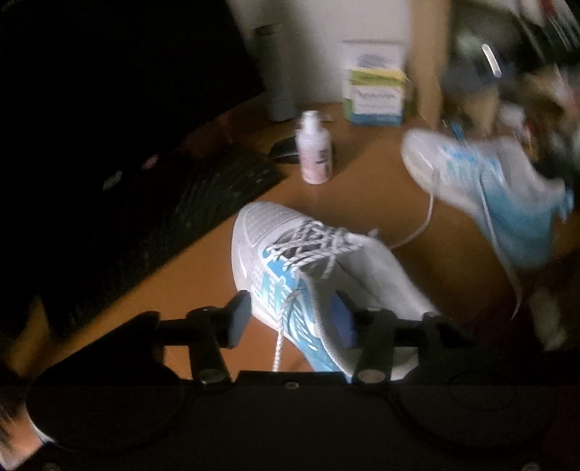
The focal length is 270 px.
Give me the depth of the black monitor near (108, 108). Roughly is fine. 0.24 m
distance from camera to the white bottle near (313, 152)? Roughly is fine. 0.35 m
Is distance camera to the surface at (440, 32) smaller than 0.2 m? Nope
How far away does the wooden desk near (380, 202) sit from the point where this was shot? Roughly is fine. 0.35 m
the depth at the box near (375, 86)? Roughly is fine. 0.42 m
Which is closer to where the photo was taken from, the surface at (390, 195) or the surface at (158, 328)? The surface at (158, 328)
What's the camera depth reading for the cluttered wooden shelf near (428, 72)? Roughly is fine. 0.41 m
